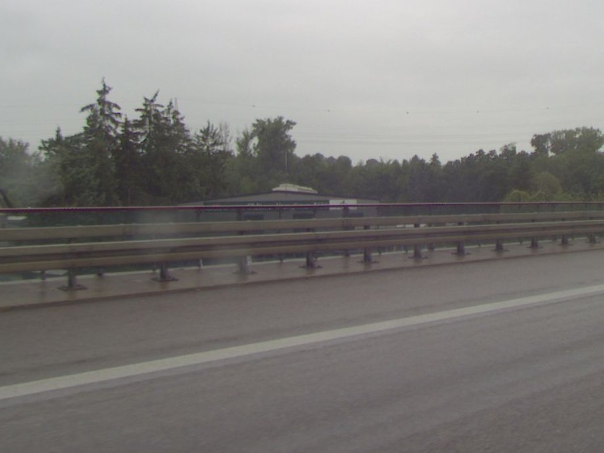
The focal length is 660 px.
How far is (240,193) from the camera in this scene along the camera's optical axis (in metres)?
66.5

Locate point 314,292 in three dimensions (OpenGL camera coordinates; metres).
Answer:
(0.18, -0.85, -9.08)

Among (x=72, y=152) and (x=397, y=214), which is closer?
(x=397, y=214)

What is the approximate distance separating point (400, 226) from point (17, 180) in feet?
135

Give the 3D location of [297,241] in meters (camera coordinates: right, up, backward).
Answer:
(-0.06, -0.23, -11.13)

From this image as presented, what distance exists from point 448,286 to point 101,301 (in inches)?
186

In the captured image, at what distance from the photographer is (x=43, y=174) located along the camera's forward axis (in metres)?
49.6

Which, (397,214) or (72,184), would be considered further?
(72,184)

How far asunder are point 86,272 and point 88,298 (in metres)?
1.80

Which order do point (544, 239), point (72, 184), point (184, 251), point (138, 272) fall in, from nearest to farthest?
point (184, 251) < point (138, 272) < point (544, 239) < point (72, 184)

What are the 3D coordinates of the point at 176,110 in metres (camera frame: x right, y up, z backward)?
(-14.68, 13.18, -78.97)

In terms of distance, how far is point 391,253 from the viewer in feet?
44.2

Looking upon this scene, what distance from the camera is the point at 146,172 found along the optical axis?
213 ft

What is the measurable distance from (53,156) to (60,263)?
4450cm

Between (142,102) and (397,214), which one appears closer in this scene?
(397,214)

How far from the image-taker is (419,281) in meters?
10.1

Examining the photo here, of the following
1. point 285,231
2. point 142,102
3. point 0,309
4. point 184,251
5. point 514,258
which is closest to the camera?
point 0,309

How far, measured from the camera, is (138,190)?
209ft

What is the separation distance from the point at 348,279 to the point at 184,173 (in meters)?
69.0

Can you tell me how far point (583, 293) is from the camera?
904cm

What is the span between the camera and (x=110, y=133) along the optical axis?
64.9 m

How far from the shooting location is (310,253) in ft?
41.8

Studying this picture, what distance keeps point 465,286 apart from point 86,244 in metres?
5.35
